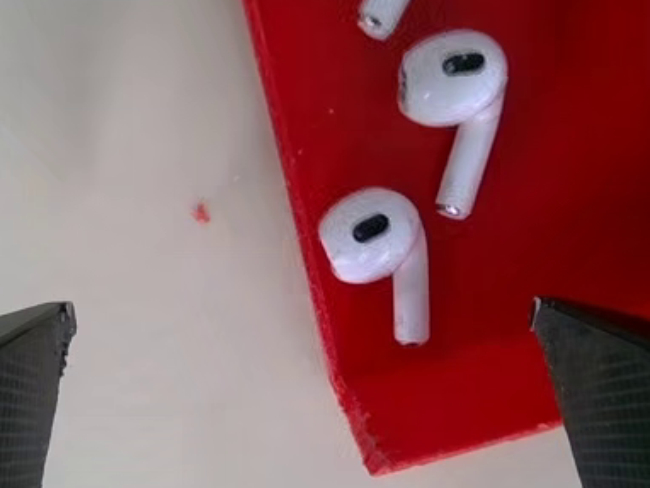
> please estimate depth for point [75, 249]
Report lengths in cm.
about 14.7 centimeters
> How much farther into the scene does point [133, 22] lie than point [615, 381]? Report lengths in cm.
about 5.7 centimeters
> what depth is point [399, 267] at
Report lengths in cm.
about 14.9 centimeters
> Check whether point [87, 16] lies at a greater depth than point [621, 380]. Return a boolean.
true
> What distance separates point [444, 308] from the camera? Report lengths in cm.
about 15.5 centimeters
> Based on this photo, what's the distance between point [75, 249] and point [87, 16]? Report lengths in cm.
about 5.0 centimeters
